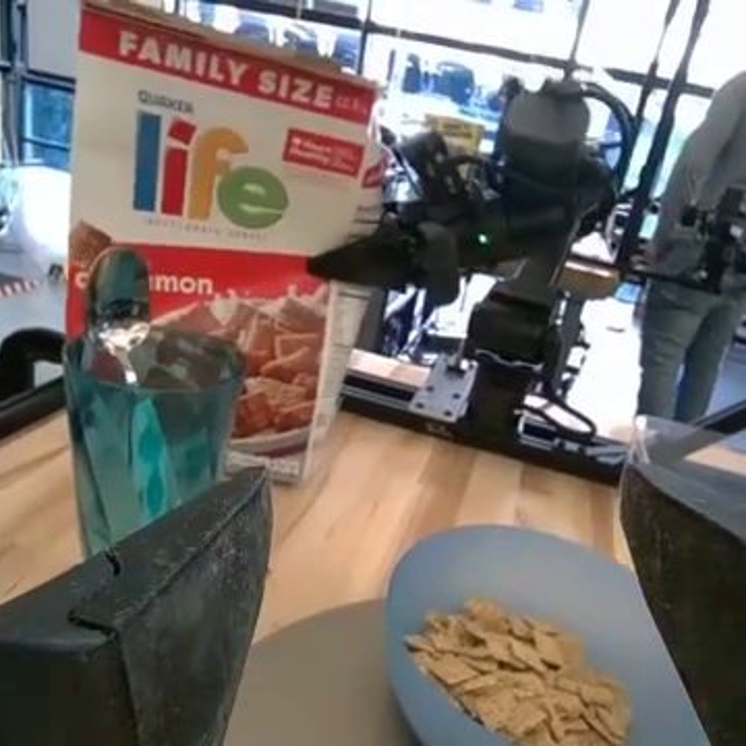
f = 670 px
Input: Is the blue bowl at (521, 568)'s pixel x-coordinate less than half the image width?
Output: No
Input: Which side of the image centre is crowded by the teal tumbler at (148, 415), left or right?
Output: Left
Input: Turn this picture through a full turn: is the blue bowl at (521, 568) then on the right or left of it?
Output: Right
